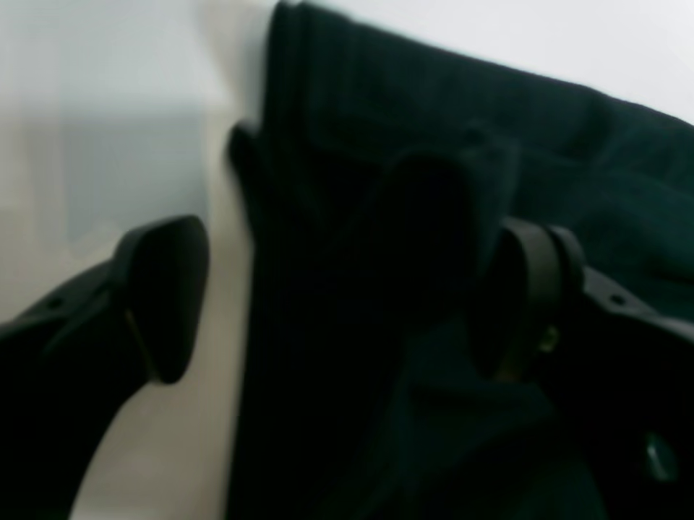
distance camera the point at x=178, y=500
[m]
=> 0.128
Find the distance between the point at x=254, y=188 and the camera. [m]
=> 0.111
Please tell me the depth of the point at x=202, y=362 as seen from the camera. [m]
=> 0.124
